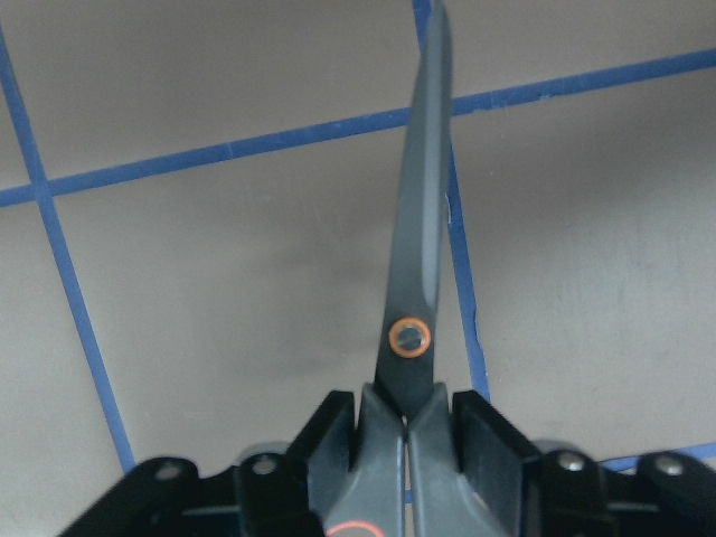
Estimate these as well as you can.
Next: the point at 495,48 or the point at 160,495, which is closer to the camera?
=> The point at 160,495.
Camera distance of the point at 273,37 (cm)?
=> Approx. 29.3cm.
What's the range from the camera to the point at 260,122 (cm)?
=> Approx. 30.1cm.
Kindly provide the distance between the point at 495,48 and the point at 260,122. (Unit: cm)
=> Approx. 14.0cm.
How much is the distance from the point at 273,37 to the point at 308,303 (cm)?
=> Approx. 15.6cm.
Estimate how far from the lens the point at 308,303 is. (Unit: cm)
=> Approx. 32.0cm.
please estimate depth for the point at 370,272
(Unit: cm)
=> Approx. 31.5cm.
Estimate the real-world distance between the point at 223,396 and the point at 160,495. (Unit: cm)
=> Approx. 24.8cm.
